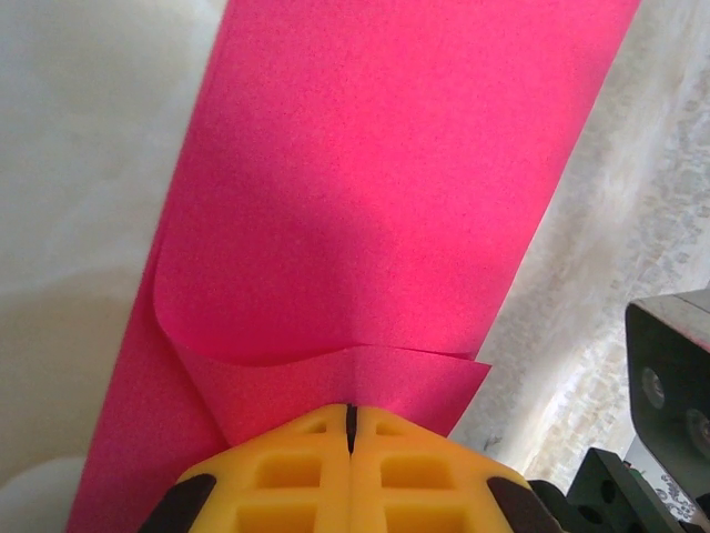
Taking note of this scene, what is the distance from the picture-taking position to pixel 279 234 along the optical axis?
0.067 m

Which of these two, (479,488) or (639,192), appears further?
(639,192)

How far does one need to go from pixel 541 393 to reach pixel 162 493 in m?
0.168

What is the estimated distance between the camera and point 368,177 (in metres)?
0.076

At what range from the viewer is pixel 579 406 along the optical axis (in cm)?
25.2

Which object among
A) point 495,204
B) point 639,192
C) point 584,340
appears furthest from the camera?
point 584,340

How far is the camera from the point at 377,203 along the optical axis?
3.13 inches

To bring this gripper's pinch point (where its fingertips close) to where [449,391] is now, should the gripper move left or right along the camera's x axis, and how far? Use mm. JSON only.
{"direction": "right", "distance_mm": 28}

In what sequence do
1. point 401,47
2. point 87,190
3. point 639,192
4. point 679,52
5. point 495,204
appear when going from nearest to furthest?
1. point 87,190
2. point 401,47
3. point 495,204
4. point 679,52
5. point 639,192

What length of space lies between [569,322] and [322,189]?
15.1 cm

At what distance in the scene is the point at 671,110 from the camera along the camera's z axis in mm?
172

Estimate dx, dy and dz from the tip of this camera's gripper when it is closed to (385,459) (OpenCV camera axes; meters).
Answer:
(0.005, -0.004, -0.023)

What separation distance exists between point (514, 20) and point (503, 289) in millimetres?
69

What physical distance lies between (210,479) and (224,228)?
0.119 feet

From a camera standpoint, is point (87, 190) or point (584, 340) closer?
point (87, 190)

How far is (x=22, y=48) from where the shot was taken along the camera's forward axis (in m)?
0.040

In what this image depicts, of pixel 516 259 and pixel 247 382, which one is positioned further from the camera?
pixel 516 259

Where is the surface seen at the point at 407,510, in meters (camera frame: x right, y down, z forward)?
(0.008, 0.032, 0.058)

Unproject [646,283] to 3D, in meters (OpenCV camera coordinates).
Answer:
(0.175, 0.008, 0.253)

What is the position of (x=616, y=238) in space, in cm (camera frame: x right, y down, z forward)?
(11.4, -1.4, 18.3)

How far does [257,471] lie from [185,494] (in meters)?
0.012

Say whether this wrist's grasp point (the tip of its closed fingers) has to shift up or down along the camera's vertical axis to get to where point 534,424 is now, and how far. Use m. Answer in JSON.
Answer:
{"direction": "down", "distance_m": 0.037}

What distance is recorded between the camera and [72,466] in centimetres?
5.8

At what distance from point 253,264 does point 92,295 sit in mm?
22

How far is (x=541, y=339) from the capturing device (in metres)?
0.165

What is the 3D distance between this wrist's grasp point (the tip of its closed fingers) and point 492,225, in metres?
0.060

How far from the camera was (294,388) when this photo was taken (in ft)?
0.264
